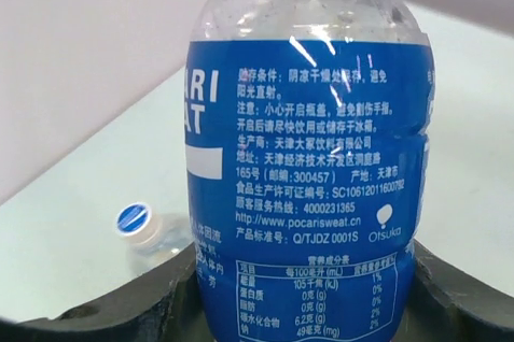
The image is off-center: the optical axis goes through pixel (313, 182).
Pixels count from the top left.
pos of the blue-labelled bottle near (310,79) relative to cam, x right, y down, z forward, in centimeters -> (0.0, -2.0, 8.0)
